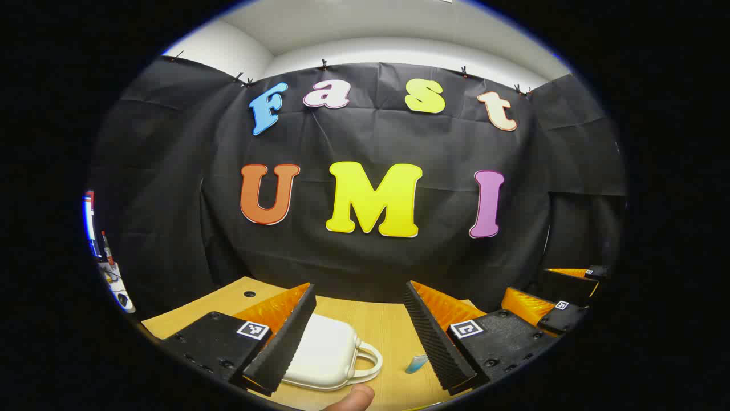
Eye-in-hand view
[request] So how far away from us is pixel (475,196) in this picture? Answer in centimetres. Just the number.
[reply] 64.6
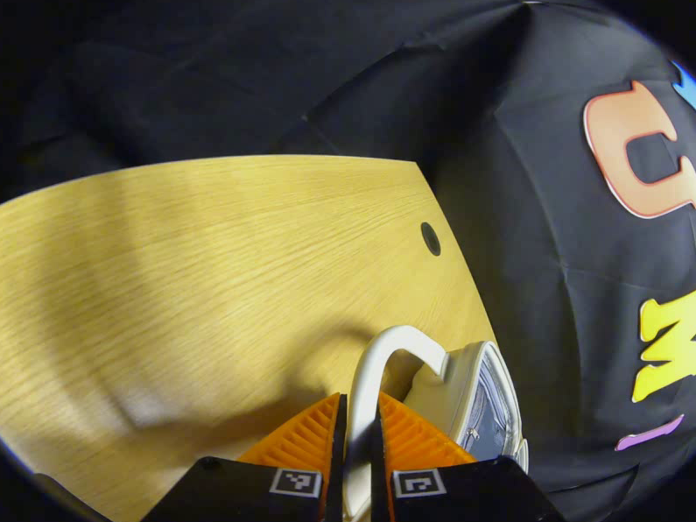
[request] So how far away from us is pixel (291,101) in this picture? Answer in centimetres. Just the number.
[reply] 36.5
